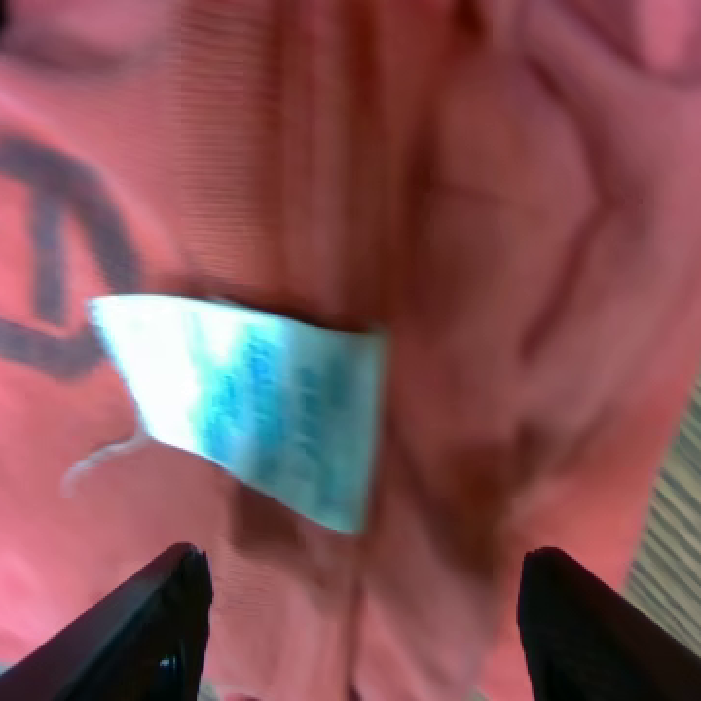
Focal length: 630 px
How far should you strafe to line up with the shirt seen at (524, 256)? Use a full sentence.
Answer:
To line the gripper up with the shirt seen at (524, 256), it needs to move 3.3 cm to the right.
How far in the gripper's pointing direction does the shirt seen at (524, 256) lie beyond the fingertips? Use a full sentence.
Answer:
Counting only the direction the gripper points, the shirt seen at (524, 256) is ahead of the jaw tips by 5.3 cm.
